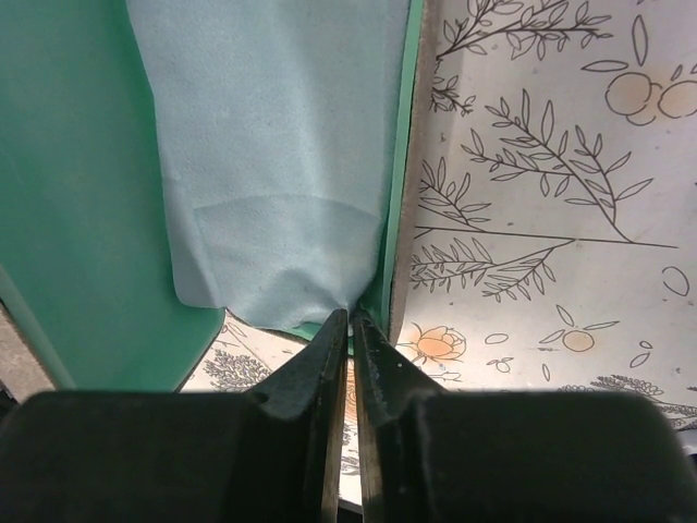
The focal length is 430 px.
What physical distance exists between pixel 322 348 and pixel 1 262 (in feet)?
0.238

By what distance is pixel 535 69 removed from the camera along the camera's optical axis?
0.325 feet

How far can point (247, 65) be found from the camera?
10.8 cm

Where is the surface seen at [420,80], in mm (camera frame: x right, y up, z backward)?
(17, 46, -105)

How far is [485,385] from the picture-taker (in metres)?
0.164

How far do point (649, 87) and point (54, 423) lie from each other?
119mm

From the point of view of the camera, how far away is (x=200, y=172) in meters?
0.130

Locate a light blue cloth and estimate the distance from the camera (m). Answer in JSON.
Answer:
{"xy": [272, 153], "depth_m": 0.120}

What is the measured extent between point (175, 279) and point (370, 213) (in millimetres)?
74

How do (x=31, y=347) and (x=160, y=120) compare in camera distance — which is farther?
(x=160, y=120)

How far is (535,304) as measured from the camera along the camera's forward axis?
0.445 ft

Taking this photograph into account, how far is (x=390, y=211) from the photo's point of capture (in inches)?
4.87

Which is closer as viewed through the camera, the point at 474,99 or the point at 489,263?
the point at 474,99

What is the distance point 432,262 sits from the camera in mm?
140

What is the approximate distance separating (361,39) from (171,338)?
11.4 centimetres

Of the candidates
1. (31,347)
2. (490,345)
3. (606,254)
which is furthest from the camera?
(490,345)

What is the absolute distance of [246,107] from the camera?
11.4 centimetres

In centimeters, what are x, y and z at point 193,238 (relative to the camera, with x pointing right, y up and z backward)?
(-5.3, 0.9, -14.2)
